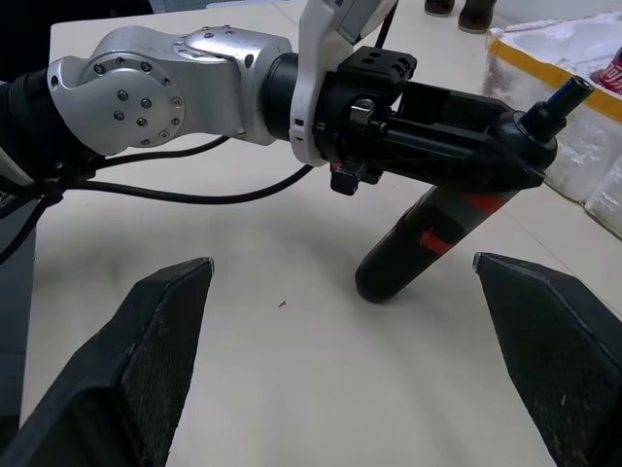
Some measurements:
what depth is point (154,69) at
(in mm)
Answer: 194
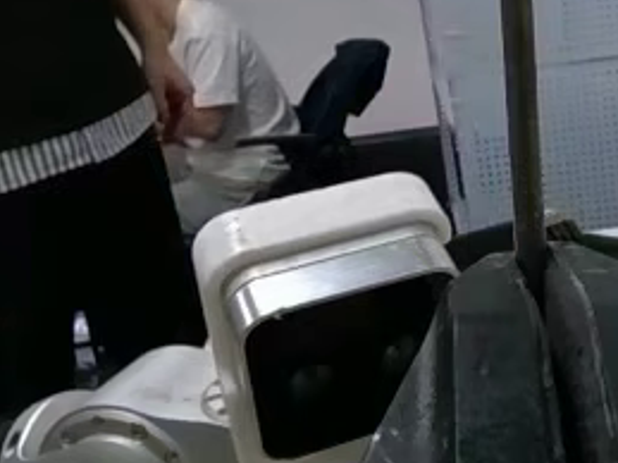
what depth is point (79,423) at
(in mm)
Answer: 268
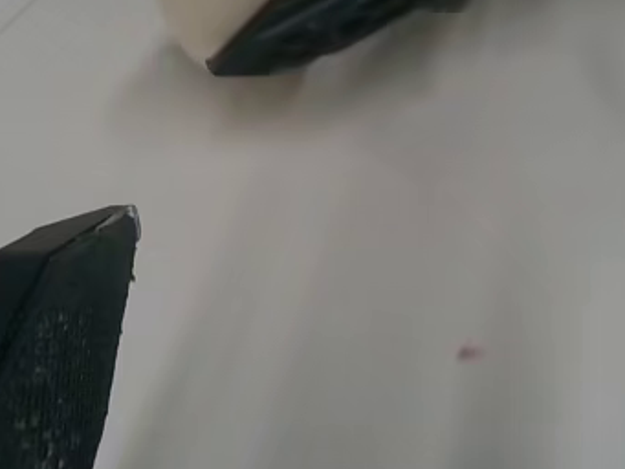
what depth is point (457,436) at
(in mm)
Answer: 200
